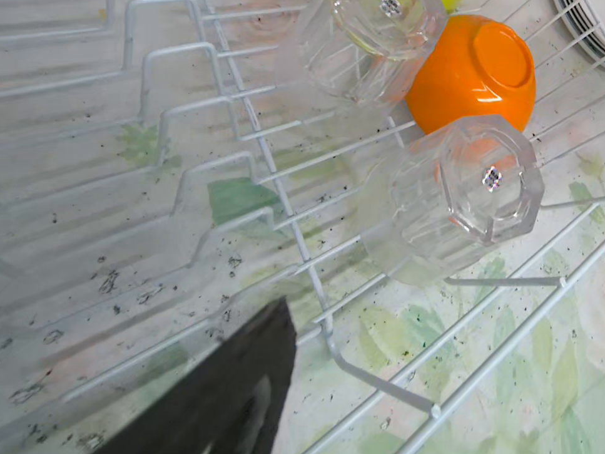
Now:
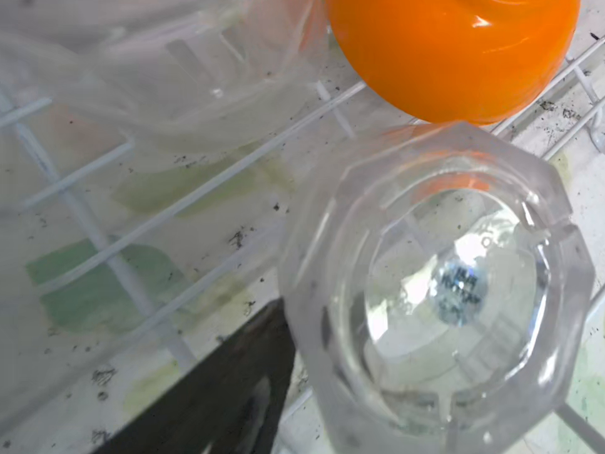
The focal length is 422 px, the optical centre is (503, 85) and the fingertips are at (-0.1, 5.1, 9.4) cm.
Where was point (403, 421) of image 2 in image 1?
[475, 213]
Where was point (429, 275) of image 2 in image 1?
[483, 170]
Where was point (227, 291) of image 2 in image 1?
[310, 230]
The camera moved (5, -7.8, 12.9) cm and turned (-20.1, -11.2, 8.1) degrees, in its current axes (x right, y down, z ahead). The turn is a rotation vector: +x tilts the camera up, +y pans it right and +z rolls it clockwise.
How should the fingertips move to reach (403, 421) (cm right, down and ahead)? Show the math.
Match in image 1: (475, 213)
Lens distortion: small
Without the rotation = (475, 213) rotated by (20.1, 11.2, -8.1) degrees = (565, 58)
Shift in y = 58 - 421 = -363 px
Pixels from centre = 58 - 85 = -27 px
Depth = (focal length × move down - pixels from centre × move ahead) / shift = (422 × (-7.8) - (-27) × 12.9) / (-363) = (-3291.6 - (-348.3)) / (-363) = -2943.3 / (-363) = 8.1 cm
Right of the camera ≈ -1.9 cm
Down from the camera ≈ 6.0 cm
Offset = (right, down, depth) - fingertips = (-1.9, 6.0, 8.1) - (-0.1, 5.1, 9.4) = (-1.8, 0.9, -1.3) cm
Would closing now pinch that exact spot? yes
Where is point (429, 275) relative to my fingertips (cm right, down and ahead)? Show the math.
Match in image 1: (483, 170)
Lens distortion: small
Without the rotation = (483, 170) rotated by (20.1, 11.2, -8.1) degrees = (568, 16)
Shift in y = 16 - 275 = -259 px
Pixels from centre = 16 - 85 = -69 px
Depth = (focal length × move down - pixels from centre × move ahead) / shift = (422 × (-7.8) - (-69) × 12.9) / (-259) = (-3291.6 - (-890.1)) / (-259) = -2401.5 / (-259) = 9.3 cm
Right of the camera ≈ -1.6 cm
Down from the camera ≈ 3.9 cm
Offset = (right, down, depth) - fingertips = (-1.6, 3.9, 9.3) - (-0.1, 5.1, 9.4) = (-1.5, -1.2, -0.1) cm
Would closing now pinch that exact spot? maybe
